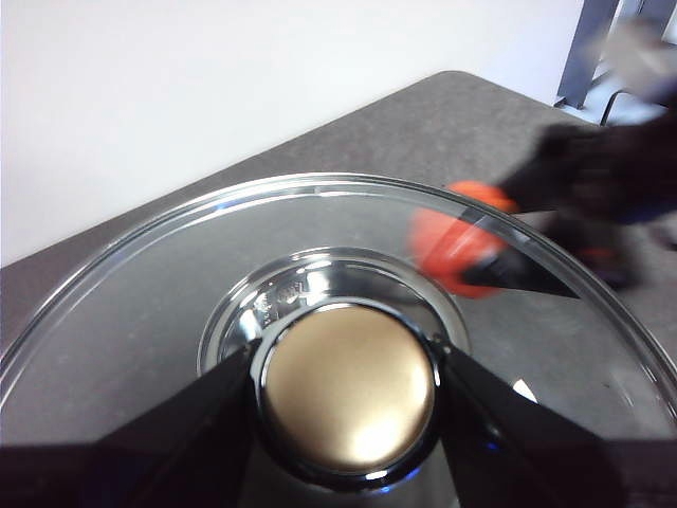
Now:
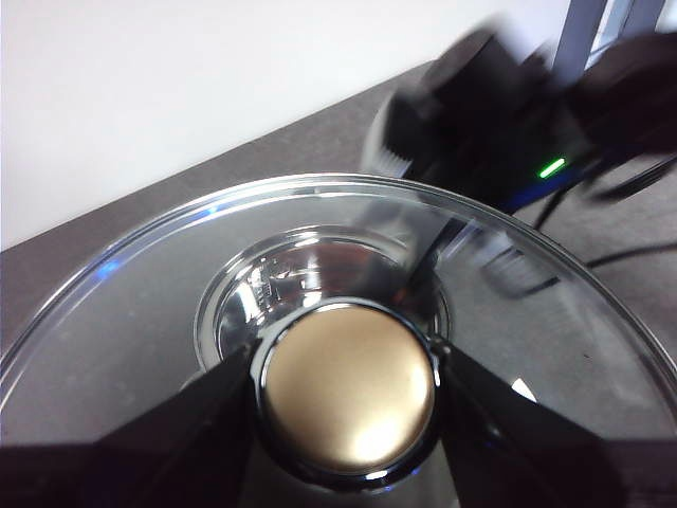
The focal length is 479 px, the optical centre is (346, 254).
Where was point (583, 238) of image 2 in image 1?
hidden
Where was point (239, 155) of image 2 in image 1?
[245, 168]
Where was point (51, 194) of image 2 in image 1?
[51, 209]
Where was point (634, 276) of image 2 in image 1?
[657, 301]
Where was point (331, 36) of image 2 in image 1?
[340, 48]
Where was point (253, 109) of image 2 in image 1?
[260, 122]
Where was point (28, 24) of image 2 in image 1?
[28, 36]
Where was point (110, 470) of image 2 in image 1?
on the gripper
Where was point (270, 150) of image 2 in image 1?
[276, 164]
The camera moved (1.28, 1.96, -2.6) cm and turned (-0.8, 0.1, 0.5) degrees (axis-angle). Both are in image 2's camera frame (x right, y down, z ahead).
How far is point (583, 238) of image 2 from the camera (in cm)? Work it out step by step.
Same point in image 1: hidden, so can't triangulate
Depth ≈ 70.8 cm
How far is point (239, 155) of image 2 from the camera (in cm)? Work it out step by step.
Same point in image 1: (245, 168)
Lens distortion: small
Without the rotation = (245, 168) rotated by (0.8, -0.1, -0.5) degrees = (243, 162)
Parallax in y = 162 − 155 = 7 px, too small to triangulate
Depth ≈ 89.8 cm
